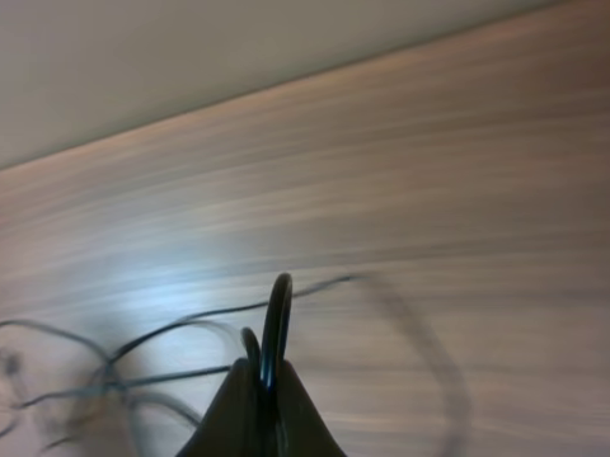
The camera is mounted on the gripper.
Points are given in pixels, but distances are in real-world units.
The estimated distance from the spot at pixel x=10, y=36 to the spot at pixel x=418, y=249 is 0.47 metres.
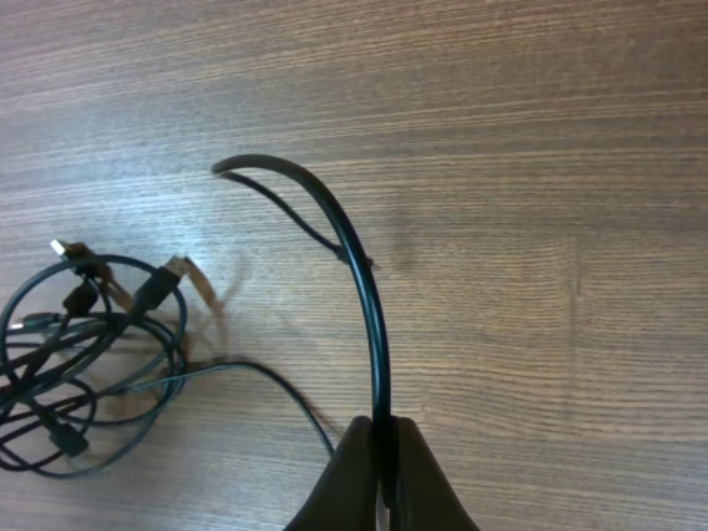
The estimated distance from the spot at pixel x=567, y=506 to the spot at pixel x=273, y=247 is 0.21 metres.
